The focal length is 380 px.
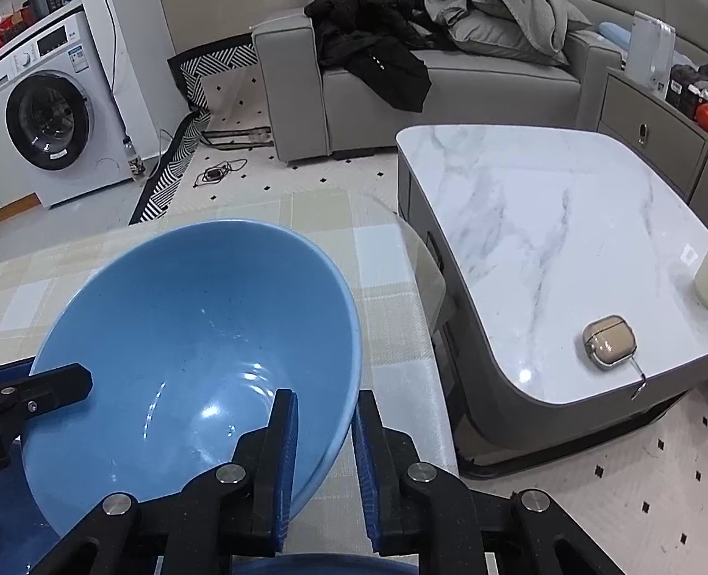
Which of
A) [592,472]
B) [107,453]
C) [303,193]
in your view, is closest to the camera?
[107,453]

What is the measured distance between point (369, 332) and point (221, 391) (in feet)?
0.44

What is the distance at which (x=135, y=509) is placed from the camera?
2.27 inches

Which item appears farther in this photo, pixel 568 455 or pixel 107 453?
pixel 568 455

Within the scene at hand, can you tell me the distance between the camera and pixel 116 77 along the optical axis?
1.20m

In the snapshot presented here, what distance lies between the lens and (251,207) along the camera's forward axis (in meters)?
0.43

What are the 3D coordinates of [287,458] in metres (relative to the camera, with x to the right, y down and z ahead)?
(-0.016, 0.043, 0.086)

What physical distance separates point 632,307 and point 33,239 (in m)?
2.29

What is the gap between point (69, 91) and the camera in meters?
1.10

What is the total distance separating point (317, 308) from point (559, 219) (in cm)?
53.1

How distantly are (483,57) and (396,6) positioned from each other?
418 millimetres

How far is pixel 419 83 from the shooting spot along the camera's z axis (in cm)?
118.1

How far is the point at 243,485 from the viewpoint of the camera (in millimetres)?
70

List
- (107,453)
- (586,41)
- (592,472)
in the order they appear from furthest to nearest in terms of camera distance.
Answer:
(586,41)
(592,472)
(107,453)

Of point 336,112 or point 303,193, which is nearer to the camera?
point 303,193

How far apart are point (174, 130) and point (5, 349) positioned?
5.554 ft

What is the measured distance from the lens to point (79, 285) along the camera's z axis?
1.222ft

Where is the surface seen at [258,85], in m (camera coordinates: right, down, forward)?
(-0.524, -1.177, 1.881)

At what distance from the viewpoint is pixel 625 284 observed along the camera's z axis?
44.8 centimetres

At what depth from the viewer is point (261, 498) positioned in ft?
0.22

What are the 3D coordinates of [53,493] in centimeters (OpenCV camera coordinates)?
(-13.2, 9.0, 10.6)

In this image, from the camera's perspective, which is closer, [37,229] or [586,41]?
[586,41]

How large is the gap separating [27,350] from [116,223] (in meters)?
1.28
